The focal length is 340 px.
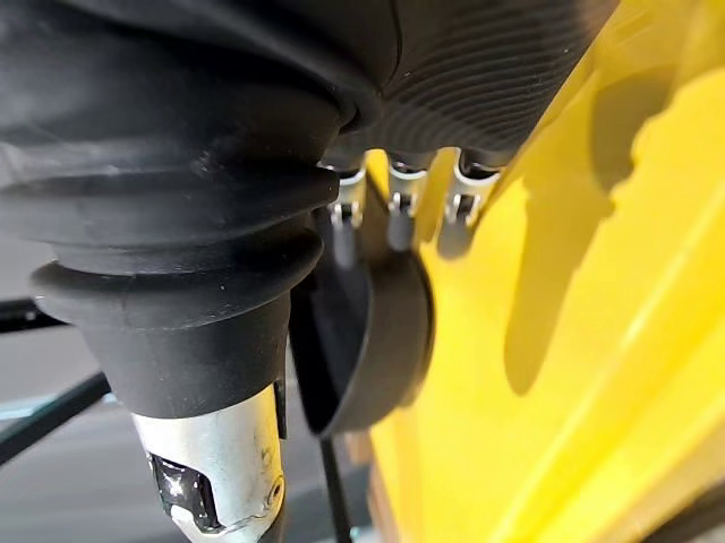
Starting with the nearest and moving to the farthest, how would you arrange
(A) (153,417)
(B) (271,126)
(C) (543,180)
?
(B) (271,126), (A) (153,417), (C) (543,180)

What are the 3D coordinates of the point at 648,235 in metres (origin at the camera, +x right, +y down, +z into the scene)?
(0.107, -0.018, 0.124)

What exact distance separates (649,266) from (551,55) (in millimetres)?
97

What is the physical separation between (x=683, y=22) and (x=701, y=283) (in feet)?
0.273

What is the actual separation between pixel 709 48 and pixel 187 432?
0.594 ft

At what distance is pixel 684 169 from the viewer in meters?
0.111

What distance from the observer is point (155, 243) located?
54 mm

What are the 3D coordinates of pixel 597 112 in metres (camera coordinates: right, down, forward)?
(0.096, -0.068, 0.135)

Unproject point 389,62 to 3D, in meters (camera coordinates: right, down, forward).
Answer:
(0.006, -0.040, 0.062)

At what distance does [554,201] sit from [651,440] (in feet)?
0.344

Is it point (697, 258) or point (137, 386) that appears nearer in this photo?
point (137, 386)

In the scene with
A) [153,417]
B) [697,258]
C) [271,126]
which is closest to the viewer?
[271,126]

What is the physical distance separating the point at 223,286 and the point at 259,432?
0.046m

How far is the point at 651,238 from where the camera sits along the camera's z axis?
0.123 m

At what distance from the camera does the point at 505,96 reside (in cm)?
7.9

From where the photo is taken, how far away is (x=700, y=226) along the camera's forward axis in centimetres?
10.9

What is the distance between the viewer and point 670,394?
124 millimetres

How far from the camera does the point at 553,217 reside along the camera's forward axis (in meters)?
0.161

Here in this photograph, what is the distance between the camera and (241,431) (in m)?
0.083

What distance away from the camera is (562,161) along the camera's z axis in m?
0.153

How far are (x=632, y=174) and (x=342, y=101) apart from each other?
0.404ft

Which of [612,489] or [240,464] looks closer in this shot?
[240,464]
